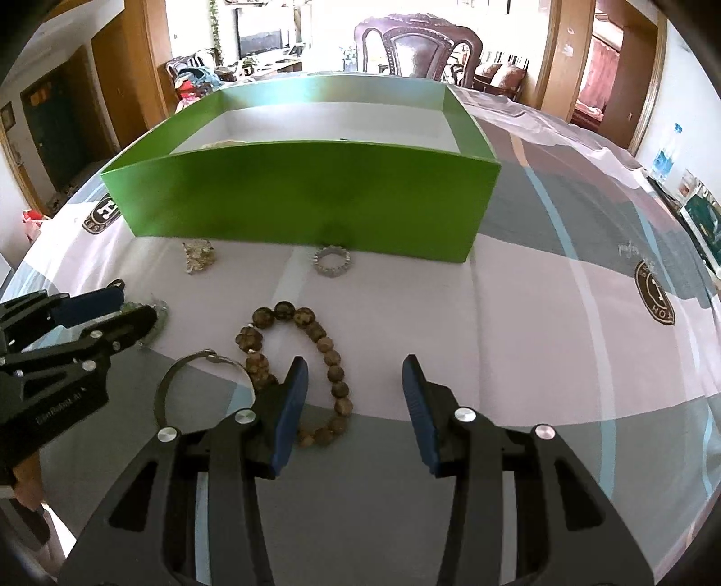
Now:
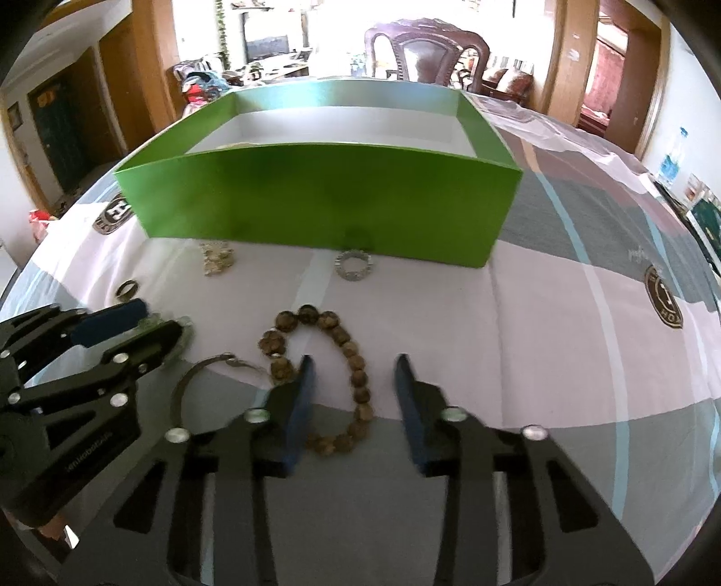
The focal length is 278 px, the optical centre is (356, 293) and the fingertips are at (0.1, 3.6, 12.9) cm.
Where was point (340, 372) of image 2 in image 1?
[316, 367]
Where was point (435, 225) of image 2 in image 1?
[414, 220]
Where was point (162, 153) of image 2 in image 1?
[148, 153]
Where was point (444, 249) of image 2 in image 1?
[425, 245]
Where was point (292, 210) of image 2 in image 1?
[271, 208]
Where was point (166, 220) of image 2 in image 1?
[151, 219]
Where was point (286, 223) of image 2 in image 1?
[265, 221]
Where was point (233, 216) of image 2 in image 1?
[217, 214]
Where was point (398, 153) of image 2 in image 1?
[380, 150]
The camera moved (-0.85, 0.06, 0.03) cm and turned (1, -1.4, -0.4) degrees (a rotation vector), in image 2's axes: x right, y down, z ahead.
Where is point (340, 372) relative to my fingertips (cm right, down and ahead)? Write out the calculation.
In image 1: (316, 367)
Lens distortion: small
Corrected for the turn = (316, 367) rotated by (-1, 1.4, 0.4) degrees = (322, 372)
Parallax in x = 322 - 340 = -18 px
Pixels from centre = 322 - 356 = -34 px
Depth = (focal length × move right - pixels from centre × move ahead) / parallax = (278 × (-0.85) - (-34) × 0.03) / (-18) = (-236.3 - (-1.02)) / (-18) = -235.28 / (-18) = 13.1 cm
Right of the camera = (x - centre x) × depth / focal length = (340 - 356) × 13.1 / 278 = -0.8 cm
Down from the camera = (y - centre y) × depth / focal length = (372 - 293) × 13.1 / 278 = 3.7 cm
Offset = (right, down, depth) - fingertips = (-0.8, 3.7, 13.1) - (0.1, 3.6, 12.9) = (-0.9, 0.1, 0.2) cm
Would the fingertips close on that exact spot? yes
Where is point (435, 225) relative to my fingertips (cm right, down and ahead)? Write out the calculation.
In image 1: (414, 220)
Lens distortion: too large to triangulate
Estimated depth ≈ 14.7 cm
Right of the camera ≈ 4.4 cm
Down from the camera ≈ -3.8 cm
Offset = (right, down, depth) - fingertips = (4.4, -3.8, 14.7) - (0.1, 3.6, 12.9) = (4.3, -7.4, 1.8) cm
Would the fingertips close on that exact spot? no
